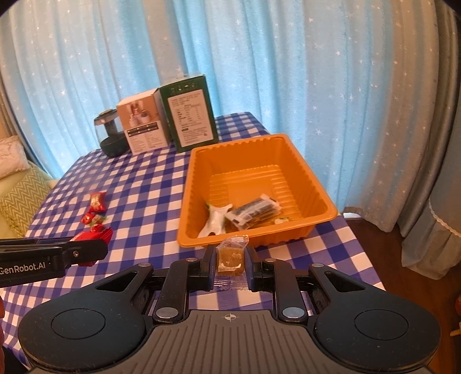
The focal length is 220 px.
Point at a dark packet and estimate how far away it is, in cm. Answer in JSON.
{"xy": [253, 213], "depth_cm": 33.6}
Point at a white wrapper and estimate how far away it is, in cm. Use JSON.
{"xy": [216, 221], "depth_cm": 33.4}
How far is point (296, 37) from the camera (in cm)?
60.8
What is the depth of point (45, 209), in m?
0.515
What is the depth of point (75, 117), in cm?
90.8
